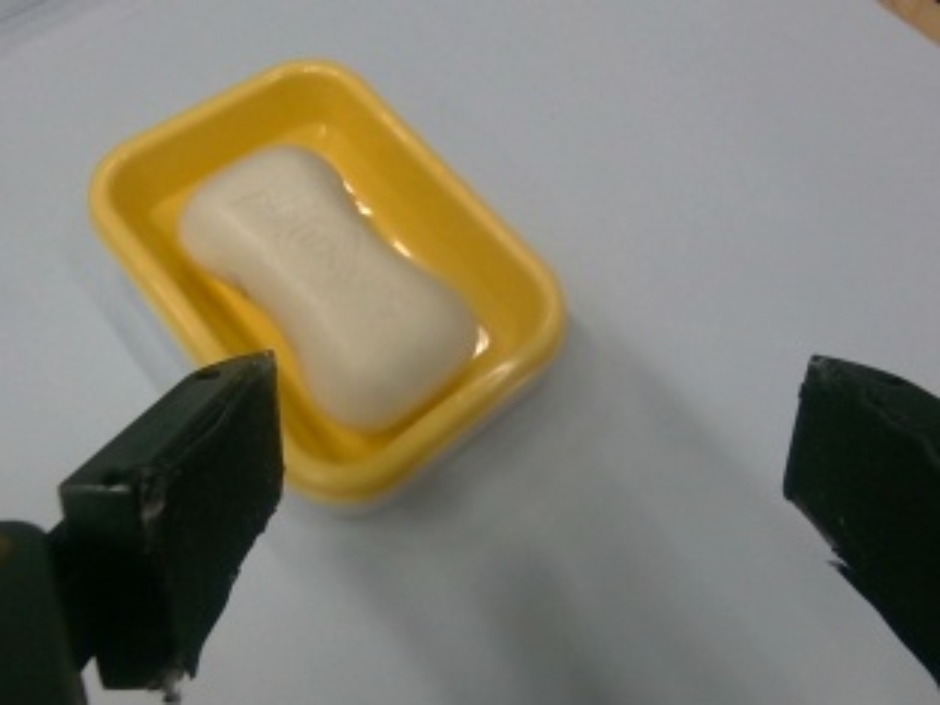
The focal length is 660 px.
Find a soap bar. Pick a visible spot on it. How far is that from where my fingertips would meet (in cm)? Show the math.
Where the fingertips would meet: pixel (520, 399), depth: about 11.2 cm
Soap bar: pixel (378, 326), depth: about 17.3 cm
Ahead = object depth - fingertip depth = 17.3 - 11.2 = 6.1 cm
Right of the fingertips: about -3.3 cm
Down from the fingertips: about -1.6 cm
Distance = sqrt(ahead^2 + right^2 + down^2) = sqrt(6.1^2 + (-3.3)^2 + (-1.6)^2) = 7.1 cm
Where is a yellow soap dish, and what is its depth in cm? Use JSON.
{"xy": [308, 106], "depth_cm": 21.9}
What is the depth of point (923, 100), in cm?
29.2
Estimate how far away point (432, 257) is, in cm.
21.5
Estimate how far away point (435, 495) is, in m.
0.200
